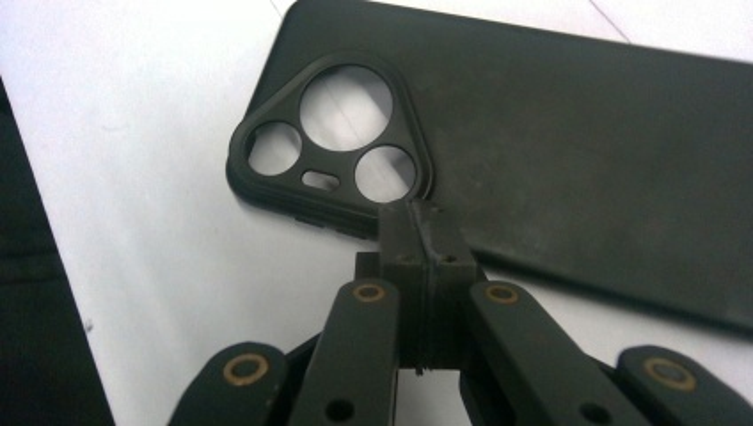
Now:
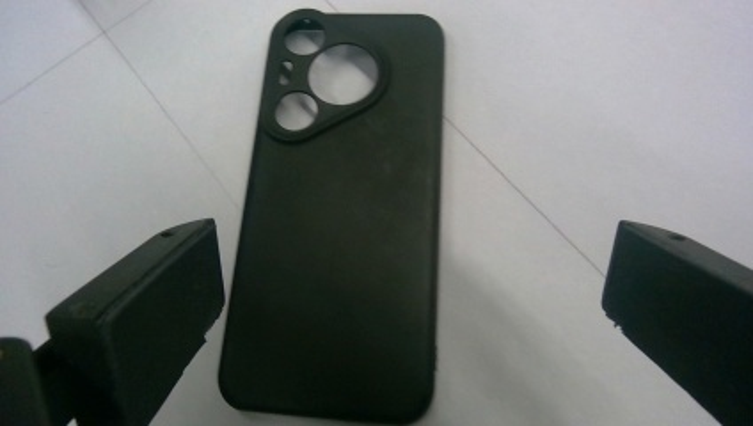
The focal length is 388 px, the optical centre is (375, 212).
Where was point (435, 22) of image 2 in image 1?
out of view
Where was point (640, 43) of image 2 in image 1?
out of view
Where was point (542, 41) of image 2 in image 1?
out of view
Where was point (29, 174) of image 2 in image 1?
[99, 30]
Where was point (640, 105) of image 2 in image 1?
out of view
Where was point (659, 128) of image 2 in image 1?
out of view
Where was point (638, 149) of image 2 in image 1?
out of view
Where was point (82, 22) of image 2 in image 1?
out of view
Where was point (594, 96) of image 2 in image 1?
out of view
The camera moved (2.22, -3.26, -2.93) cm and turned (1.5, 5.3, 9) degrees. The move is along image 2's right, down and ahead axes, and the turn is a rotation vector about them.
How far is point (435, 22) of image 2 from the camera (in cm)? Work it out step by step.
In image 1: out of view, so can't triangulate
Depth by eye: about 17.1 cm
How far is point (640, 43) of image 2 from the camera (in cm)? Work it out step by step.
In image 1: out of view, so can't triangulate
Depth by eye: about 16.8 cm
